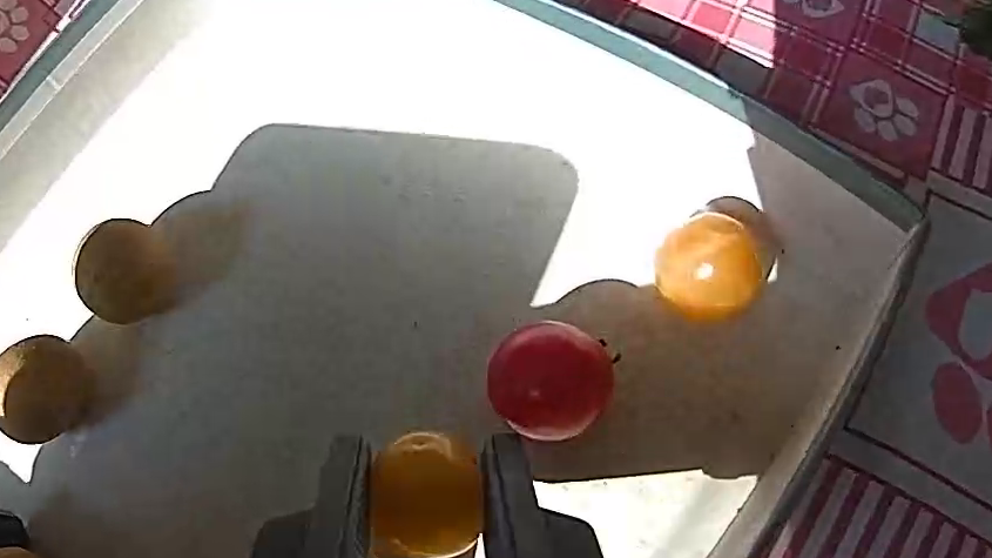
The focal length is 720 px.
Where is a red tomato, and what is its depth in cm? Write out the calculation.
Position in the image: (546, 375)
Edges: (486, 381), (613, 381)
Span in the image = 613 - 486 = 127 px
Physical span ~ 2.2 cm
Distance = focal length * physical span / span in the image = 720 * 2.2 / 127 = 12.5 cm
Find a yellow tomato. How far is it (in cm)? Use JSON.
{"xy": [423, 491], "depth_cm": 11.7}
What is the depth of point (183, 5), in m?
0.20
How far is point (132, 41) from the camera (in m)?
0.20
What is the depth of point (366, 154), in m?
0.17
